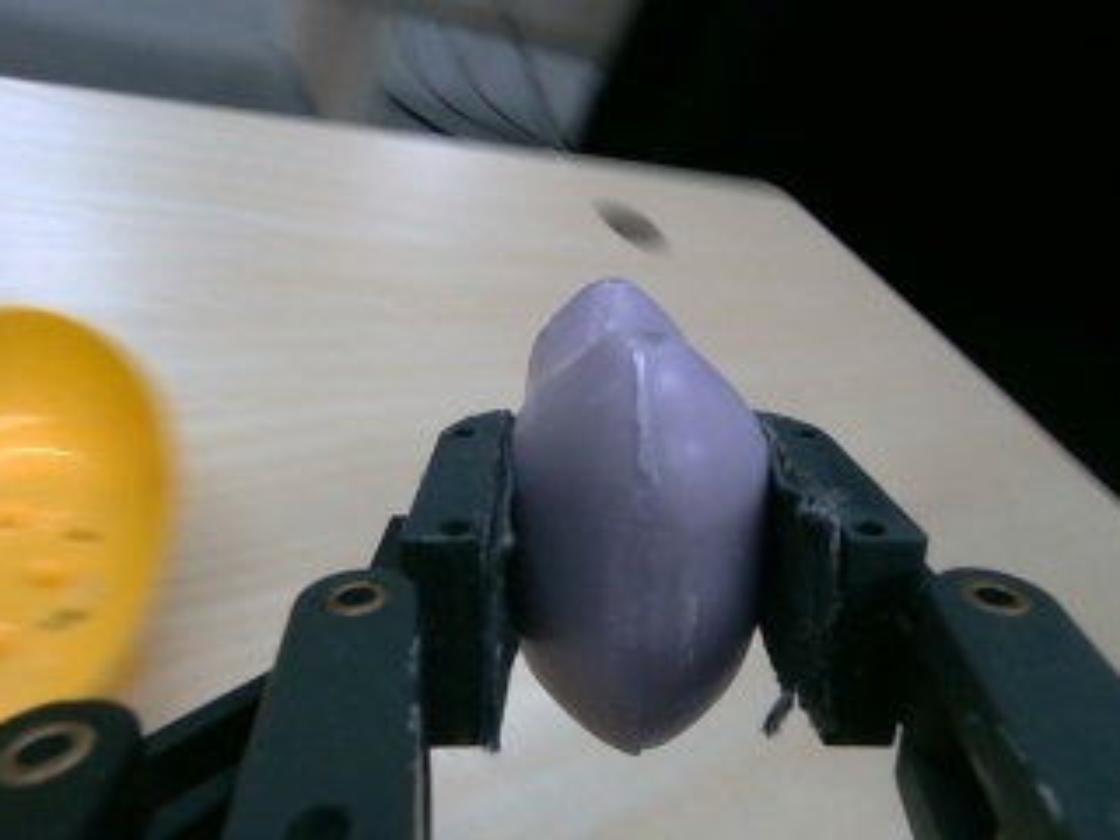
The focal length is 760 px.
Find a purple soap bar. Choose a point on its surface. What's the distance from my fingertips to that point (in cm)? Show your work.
Where the fingertips would meet: at (632, 470), depth ≈ 11.4 cm
Purple soap bar: at (642, 446), depth ≈ 7.8 cm
Ahead = object depth - fingertip depth = 7.8 - 11.4 = -3.6 cm
Right of the fingertips ≈ -0.2 cm
Down from the fingertips ≈ -0.5 cm
Distance = sqrt(ahead^2 + right^2 + down^2) = sqrt((-3.6)^2 + (-0.2)^2 + (-0.5)^2) = 3.6 cm
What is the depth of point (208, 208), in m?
0.35
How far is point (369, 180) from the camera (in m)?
0.42
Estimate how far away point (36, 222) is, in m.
0.30
